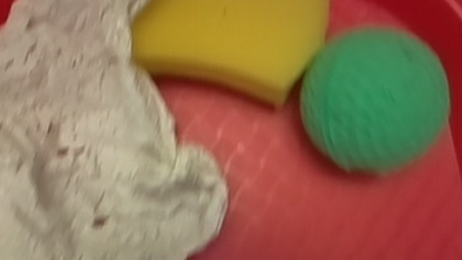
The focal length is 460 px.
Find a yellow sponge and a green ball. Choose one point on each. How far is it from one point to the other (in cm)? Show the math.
Yellow sponge: pixel (241, 25), depth ≈ 13.1 cm
Green ball: pixel (376, 98), depth ≈ 12.2 cm
Gap in the image plane ≈ 4.3 cm
Depth gap = 13.1 - 12.2 = 0.9 cm
Straight-line distance = sqrt(gap in the image plane^2 + depth gap^2) = sqrt(4.3^2 + 0.9^2) = 4.4 cm
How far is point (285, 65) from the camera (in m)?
0.131
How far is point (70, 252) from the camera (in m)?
0.118
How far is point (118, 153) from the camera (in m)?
0.121
